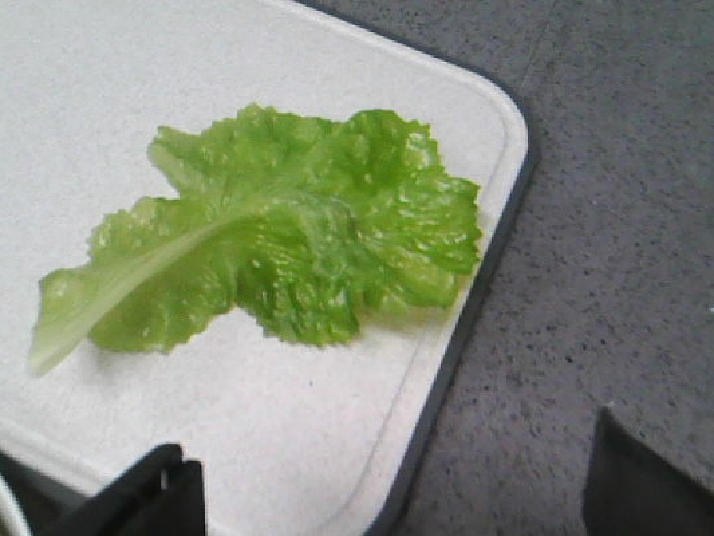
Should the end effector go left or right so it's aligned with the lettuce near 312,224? left
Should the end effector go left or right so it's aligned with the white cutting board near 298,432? left
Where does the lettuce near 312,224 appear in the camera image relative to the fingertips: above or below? above
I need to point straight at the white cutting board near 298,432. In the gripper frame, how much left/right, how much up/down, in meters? left: 0.03 m; down: 0.05 m
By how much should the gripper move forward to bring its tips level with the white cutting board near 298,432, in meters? about 0.09 m
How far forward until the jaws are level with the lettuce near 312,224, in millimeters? about 128 mm
